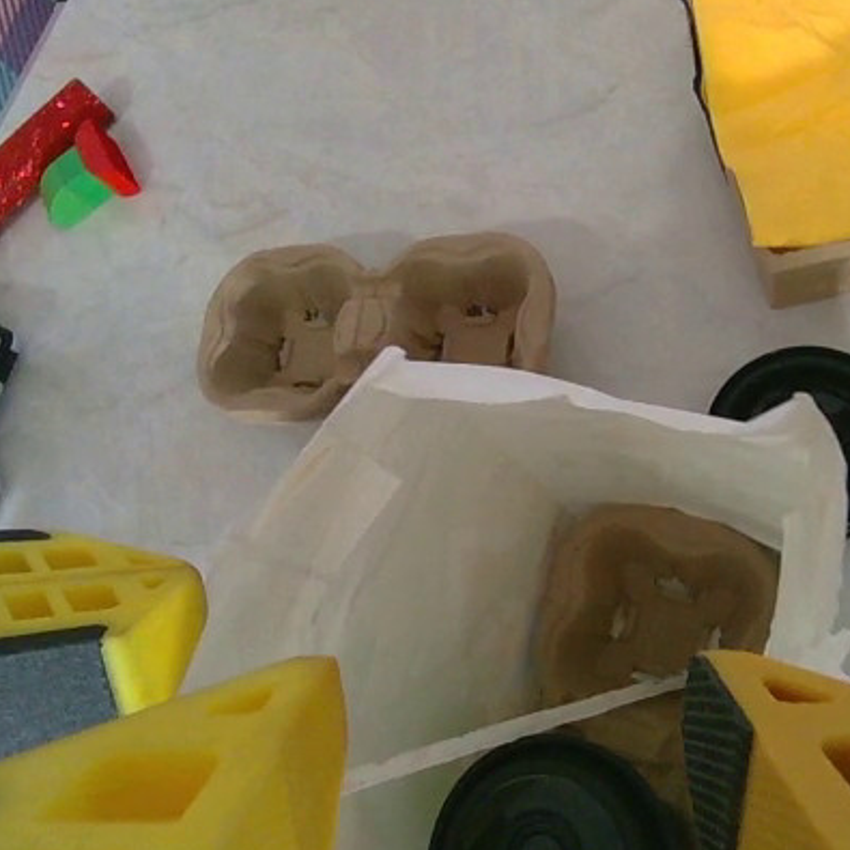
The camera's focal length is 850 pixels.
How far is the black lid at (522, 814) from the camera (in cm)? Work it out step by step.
Real size ≈ 8.1 cm
Endpoints: (440, 814), (672, 814)
Apparent size = 672 − 440 = 232 px
Distance = focal length × real size / apparent size = 850 × 8.1 / 232 = 29.7 cm
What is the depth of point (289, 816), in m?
0.07
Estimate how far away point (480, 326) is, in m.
0.50
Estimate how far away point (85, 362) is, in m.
0.60
